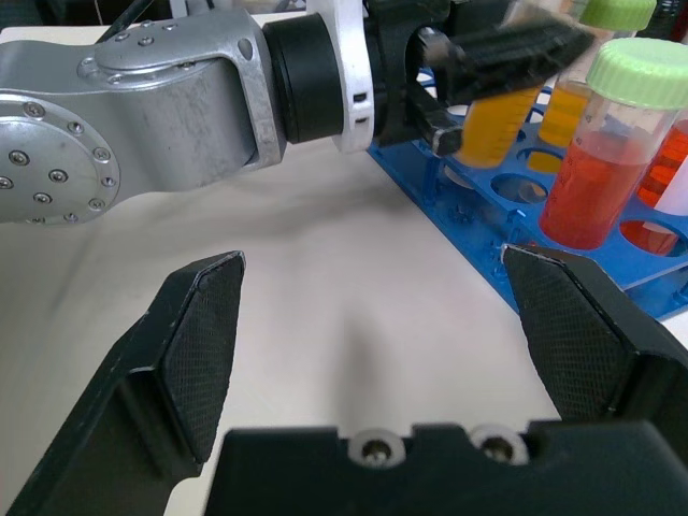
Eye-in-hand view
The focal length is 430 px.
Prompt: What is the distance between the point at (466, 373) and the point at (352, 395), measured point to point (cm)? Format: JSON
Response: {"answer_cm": 5.0}

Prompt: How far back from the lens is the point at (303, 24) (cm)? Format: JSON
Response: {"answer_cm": 15.8}

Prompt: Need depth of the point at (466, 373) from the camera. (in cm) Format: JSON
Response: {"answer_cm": 18.1}

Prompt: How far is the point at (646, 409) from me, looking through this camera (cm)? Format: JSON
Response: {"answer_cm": 6.3}

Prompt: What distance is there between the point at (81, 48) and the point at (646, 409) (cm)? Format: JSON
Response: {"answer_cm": 19.0}

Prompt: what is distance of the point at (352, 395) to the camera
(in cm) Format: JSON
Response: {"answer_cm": 17.2}

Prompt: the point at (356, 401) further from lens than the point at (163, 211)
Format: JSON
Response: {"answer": false}

